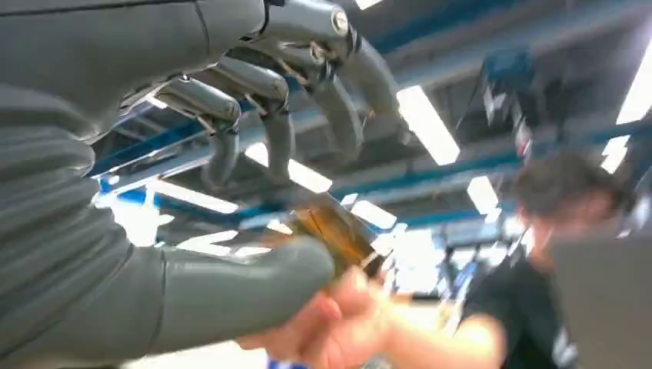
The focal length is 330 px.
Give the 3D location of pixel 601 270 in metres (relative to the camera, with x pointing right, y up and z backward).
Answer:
(0.171, -0.054, -0.206)

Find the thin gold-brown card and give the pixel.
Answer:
(332, 233)

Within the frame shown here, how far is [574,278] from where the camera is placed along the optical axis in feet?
0.693

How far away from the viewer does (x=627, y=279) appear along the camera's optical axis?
201 mm

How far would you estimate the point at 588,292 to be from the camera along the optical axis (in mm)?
208

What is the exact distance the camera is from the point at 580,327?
210 millimetres

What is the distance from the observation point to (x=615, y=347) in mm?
202

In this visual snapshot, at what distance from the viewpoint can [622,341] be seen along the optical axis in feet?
0.657

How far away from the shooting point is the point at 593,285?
0.681 feet

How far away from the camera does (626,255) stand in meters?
0.202
